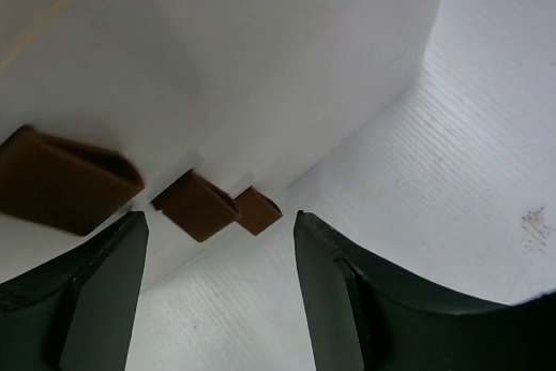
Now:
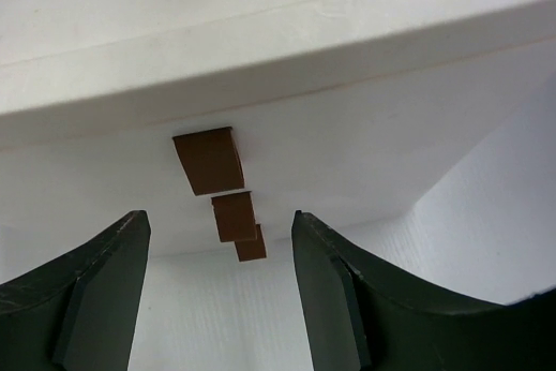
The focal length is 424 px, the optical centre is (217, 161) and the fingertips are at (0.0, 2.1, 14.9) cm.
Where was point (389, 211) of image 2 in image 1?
[399, 88]
